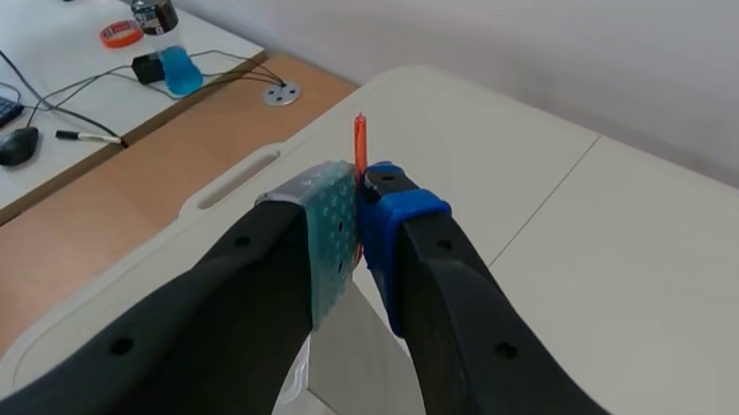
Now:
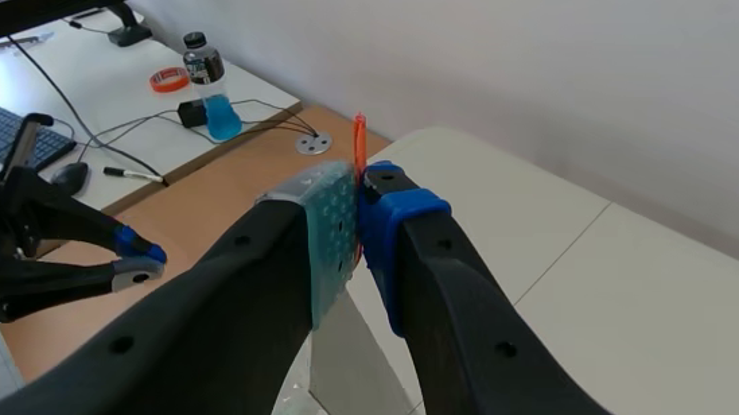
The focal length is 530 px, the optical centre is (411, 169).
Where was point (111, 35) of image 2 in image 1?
out of view
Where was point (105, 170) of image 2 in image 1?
[58, 134]
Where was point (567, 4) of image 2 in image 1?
out of view
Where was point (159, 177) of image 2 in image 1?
[117, 138]
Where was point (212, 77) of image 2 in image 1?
[165, 26]
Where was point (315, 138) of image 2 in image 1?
[283, 87]
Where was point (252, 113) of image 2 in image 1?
[213, 65]
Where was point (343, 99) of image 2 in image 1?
[310, 44]
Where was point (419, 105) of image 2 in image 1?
[390, 46]
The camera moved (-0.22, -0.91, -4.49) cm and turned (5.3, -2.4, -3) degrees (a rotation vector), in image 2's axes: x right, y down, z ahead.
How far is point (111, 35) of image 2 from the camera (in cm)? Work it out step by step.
Match in image 1: out of view, so can't triangulate
Estimated depth ≈ 153.3 cm
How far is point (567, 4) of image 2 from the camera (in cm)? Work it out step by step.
Match in image 1: out of view, so can't triangulate
Estimated depth ≈ 64.5 cm
